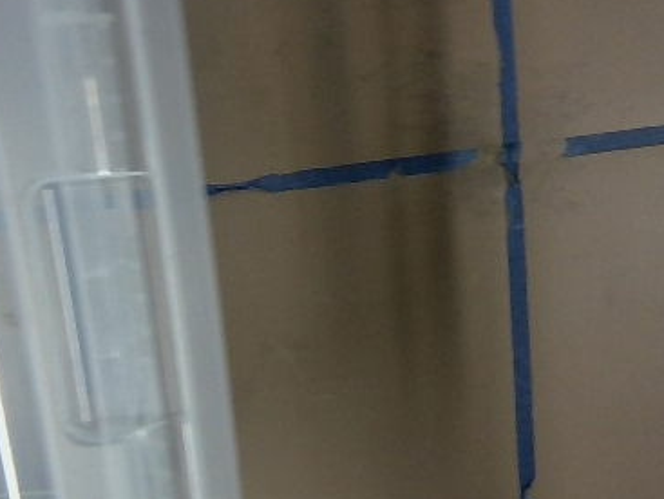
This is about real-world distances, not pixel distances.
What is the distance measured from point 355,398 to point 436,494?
78 mm

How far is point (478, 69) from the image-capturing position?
43.0cm

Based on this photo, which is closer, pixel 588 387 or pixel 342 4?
pixel 342 4

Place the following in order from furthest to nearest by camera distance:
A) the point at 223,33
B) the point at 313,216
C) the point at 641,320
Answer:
the point at 641,320
the point at 313,216
the point at 223,33

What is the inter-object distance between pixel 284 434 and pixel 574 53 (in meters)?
0.255

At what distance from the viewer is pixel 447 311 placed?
461 millimetres

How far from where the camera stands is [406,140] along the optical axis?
43.5cm

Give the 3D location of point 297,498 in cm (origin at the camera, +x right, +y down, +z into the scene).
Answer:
(-2.0, 14.2, 47.9)

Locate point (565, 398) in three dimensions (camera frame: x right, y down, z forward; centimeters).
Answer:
(13.1, 8.4, 48.2)

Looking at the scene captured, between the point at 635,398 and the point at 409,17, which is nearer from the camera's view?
the point at 409,17

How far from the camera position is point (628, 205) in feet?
1.501

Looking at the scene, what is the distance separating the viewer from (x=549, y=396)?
480 mm

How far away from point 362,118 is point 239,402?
0.554 feet

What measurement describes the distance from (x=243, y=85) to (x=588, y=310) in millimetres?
224

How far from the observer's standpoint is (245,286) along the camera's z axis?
44.4cm

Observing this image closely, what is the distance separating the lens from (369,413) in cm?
47.0

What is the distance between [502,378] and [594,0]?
0.206 m

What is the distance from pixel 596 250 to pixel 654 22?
12.1cm

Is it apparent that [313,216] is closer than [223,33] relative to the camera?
No

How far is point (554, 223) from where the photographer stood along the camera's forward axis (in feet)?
1.494

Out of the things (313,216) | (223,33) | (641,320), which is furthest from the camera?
(641,320)

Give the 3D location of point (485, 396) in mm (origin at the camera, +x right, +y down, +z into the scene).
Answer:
(86, 83, 476)

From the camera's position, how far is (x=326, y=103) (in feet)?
1.396
